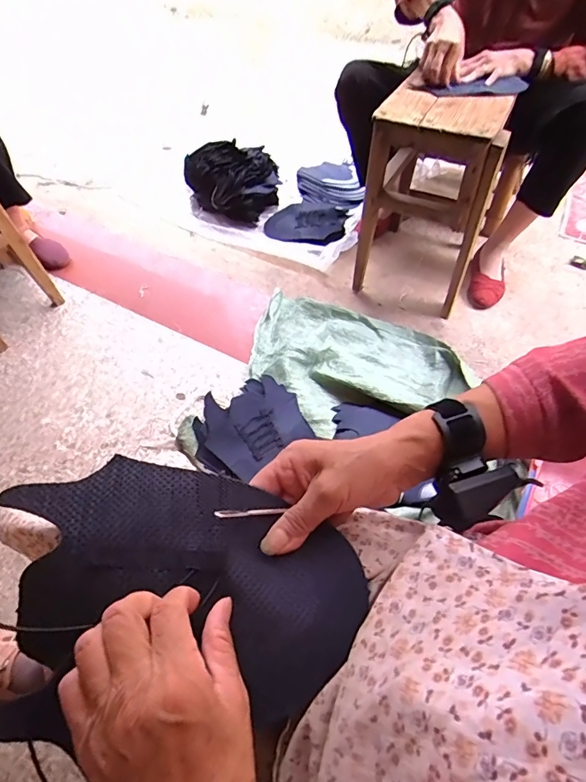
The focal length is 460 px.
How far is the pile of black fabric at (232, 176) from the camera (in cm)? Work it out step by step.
Opposite edges: (184, 181), (280, 181)
Real size ~ 30.1 cm
Size in pixels = 280 - 184 = 96 px
Depth = focal length * real size / size in pixels = 460 * 30.1 / 96 = 144.2 cm
